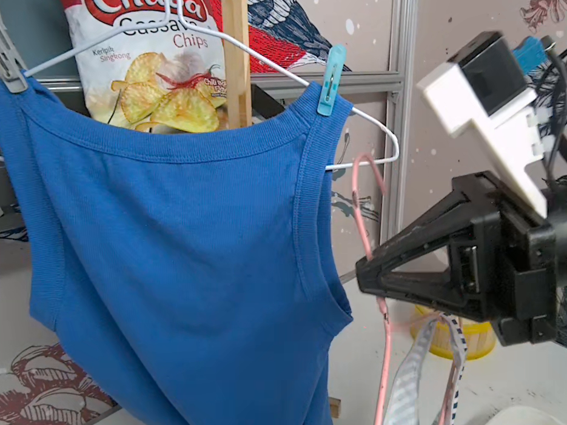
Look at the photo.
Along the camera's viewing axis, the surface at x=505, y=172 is 19.7cm out.
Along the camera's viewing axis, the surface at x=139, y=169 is 37.9cm out.
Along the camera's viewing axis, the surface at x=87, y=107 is 50.1cm out.
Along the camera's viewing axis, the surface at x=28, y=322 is 60.6cm out.
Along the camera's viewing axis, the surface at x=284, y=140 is 37.3cm out.
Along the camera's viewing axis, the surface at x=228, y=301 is 41.4cm out.
